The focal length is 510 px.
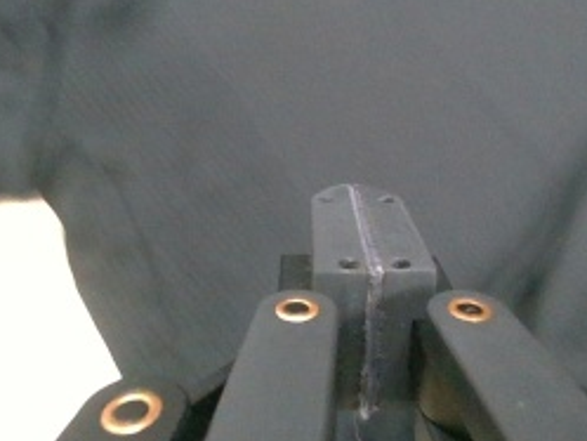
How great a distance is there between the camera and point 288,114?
0.623 ft

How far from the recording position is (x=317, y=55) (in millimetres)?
202

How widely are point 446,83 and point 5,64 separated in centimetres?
16.8

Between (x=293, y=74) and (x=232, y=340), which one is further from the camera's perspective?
(x=293, y=74)

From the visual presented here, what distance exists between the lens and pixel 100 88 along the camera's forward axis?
0.18 metres

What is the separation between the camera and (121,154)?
0.17 meters

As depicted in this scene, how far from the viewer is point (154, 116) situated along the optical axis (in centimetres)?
17.8

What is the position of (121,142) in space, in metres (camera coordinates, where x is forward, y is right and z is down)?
(0.172, -0.058, -0.026)

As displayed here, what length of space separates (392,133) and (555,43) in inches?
4.19

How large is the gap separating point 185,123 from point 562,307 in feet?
0.49

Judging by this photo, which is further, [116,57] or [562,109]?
[562,109]

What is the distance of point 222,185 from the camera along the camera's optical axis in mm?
174

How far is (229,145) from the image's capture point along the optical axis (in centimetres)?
18.0

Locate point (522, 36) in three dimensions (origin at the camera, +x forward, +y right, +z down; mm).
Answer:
(233, 107, -86)

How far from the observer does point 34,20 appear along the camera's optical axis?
0.18 metres

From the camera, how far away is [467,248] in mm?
187

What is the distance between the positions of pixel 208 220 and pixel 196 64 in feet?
0.20

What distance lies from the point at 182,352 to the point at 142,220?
44 millimetres

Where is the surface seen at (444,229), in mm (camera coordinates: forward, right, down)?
(188, 56, 3)

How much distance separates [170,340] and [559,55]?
214 mm
